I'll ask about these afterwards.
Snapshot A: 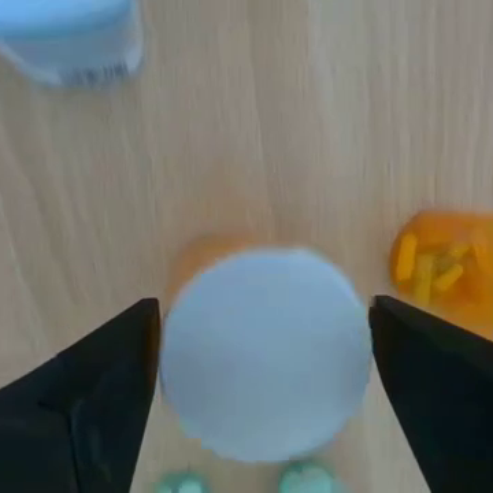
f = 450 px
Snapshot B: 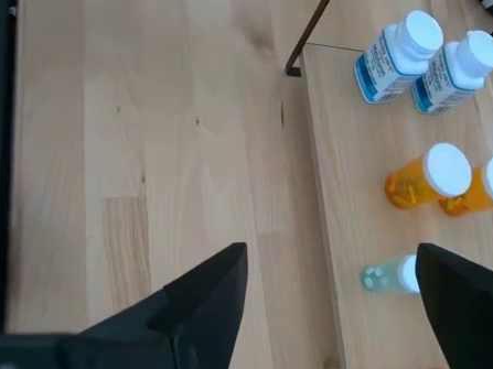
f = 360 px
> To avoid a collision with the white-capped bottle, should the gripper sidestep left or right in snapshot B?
Left
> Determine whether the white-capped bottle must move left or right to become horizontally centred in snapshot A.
Right
